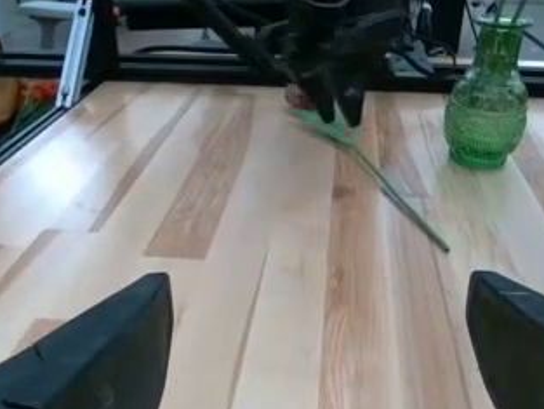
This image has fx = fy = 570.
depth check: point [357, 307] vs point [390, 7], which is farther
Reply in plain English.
That would be point [390, 7].
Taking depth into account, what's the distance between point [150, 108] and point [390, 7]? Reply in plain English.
roughly 32.8 centimetres
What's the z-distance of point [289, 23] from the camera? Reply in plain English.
The depth is 50.9 centimetres.
